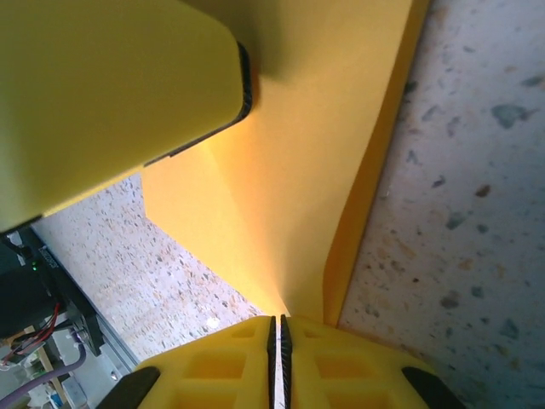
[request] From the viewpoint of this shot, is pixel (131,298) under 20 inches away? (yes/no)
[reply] yes
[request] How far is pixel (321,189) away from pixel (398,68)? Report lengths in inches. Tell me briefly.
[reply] My estimate is 1.1 inches.
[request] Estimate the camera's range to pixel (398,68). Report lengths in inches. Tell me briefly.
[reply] Maybe 2.1 inches.
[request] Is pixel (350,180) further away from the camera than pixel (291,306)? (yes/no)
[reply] no
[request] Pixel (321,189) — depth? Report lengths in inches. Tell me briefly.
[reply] Around 2.8 inches.
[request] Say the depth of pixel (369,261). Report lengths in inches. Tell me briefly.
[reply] Maybe 2.8 inches.
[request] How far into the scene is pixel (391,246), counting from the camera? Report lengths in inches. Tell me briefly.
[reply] 2.6 inches from the camera.
